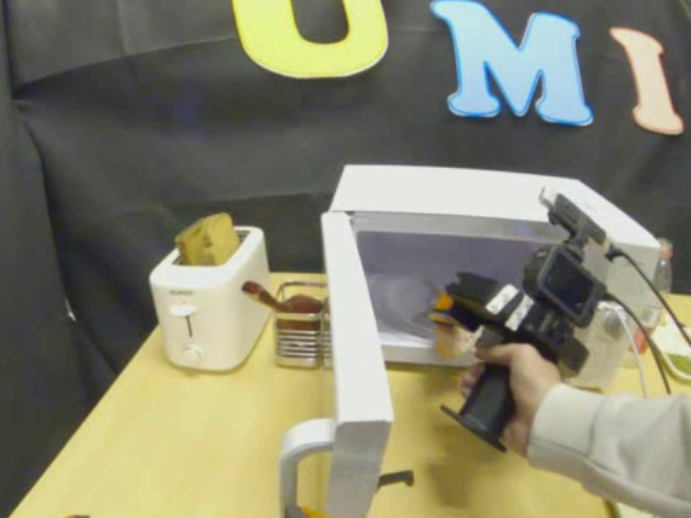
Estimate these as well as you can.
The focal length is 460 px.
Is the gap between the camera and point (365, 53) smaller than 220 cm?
yes
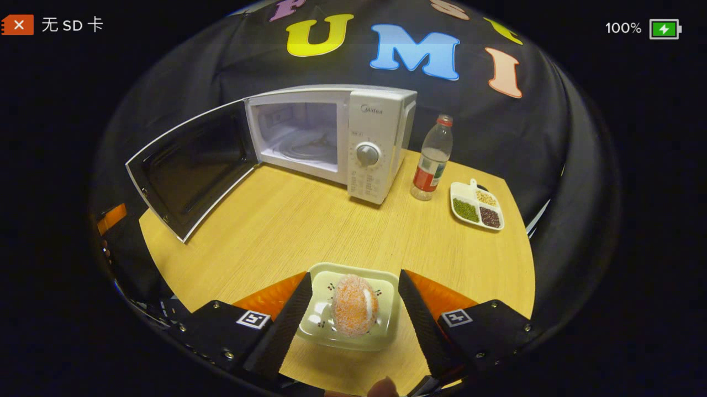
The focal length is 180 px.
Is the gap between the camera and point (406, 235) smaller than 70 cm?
yes
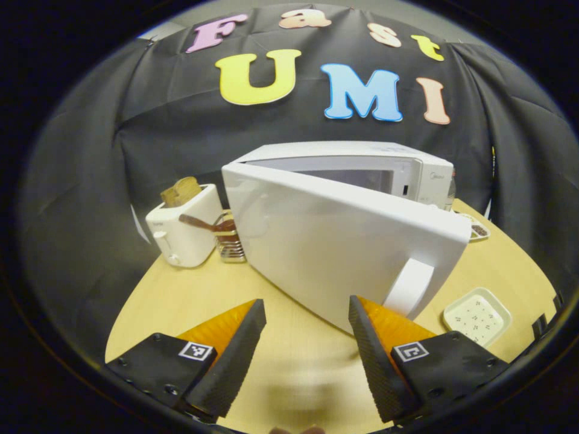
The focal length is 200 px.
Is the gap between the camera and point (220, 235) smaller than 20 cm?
no
